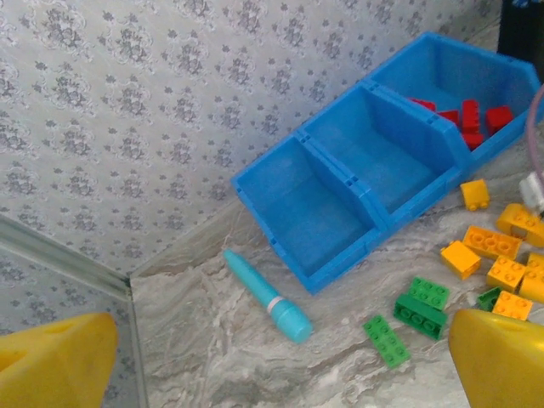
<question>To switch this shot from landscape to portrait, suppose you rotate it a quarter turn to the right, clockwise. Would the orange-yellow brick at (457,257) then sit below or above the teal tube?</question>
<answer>below</answer>
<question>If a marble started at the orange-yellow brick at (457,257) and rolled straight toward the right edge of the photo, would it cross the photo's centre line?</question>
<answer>no</answer>
